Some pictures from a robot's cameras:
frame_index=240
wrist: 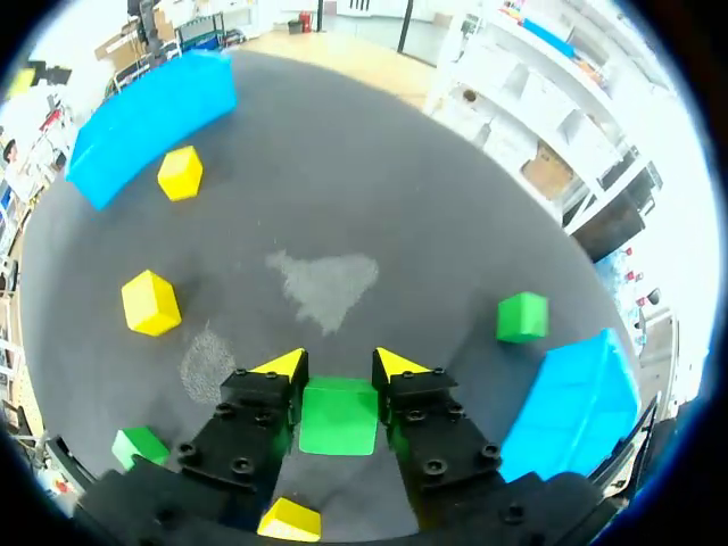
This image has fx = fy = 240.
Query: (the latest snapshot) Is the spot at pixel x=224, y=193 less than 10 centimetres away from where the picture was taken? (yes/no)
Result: no
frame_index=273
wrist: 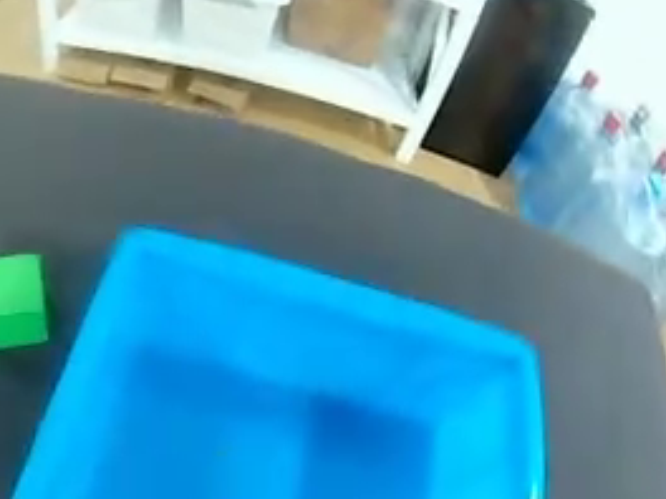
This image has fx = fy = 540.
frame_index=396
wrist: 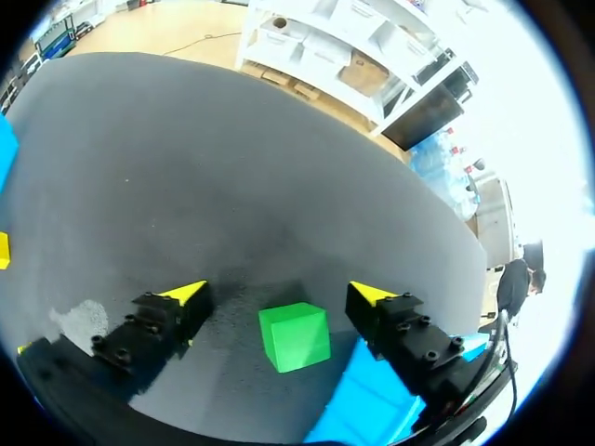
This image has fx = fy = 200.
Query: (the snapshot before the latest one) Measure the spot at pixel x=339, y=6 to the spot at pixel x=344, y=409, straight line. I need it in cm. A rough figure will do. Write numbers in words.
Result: one hundred thirty-nine centimetres
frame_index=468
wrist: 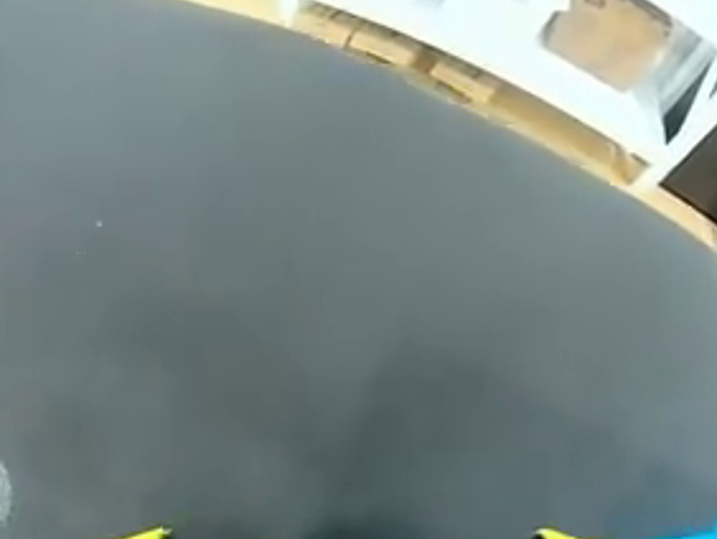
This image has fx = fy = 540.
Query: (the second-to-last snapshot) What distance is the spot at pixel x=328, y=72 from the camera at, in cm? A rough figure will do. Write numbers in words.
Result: ninety-three centimetres
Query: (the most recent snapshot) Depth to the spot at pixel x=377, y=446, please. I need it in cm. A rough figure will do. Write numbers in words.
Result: fifteen centimetres
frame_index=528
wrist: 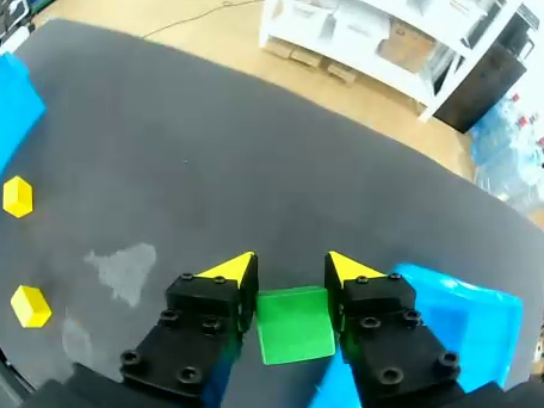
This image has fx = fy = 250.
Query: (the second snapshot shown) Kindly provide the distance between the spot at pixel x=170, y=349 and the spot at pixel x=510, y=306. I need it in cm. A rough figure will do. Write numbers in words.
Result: twenty-two centimetres
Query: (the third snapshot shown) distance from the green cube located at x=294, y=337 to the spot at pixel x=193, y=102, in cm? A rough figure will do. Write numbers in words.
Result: seventeen centimetres
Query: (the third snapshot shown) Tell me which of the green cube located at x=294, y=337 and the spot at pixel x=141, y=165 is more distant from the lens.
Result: the spot at pixel x=141, y=165
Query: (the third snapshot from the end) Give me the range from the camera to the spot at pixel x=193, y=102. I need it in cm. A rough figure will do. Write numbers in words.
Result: twelve centimetres
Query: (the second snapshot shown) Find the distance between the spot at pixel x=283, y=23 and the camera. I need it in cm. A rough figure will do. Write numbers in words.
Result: one hundred forty-nine centimetres
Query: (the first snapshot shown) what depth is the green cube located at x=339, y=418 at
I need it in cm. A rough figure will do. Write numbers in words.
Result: nine centimetres
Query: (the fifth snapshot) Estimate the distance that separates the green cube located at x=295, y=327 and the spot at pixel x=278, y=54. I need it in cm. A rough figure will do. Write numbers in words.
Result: one hundred fifty centimetres
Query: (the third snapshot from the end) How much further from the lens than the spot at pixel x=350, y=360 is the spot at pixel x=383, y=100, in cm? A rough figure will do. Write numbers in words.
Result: one hundred nine centimetres
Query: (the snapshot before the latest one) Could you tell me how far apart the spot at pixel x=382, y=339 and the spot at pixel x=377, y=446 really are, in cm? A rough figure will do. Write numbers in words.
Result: three centimetres
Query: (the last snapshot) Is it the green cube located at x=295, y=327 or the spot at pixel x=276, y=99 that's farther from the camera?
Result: the spot at pixel x=276, y=99
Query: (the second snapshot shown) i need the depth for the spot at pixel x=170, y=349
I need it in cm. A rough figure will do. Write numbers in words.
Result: twenty-two centimetres
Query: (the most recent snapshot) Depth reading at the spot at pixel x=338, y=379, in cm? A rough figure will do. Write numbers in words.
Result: fifteen centimetres
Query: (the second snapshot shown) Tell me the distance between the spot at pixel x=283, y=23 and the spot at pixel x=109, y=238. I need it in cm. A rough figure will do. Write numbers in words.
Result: one hundred forty centimetres
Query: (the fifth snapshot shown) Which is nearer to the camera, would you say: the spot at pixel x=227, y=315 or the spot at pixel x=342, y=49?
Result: the spot at pixel x=227, y=315
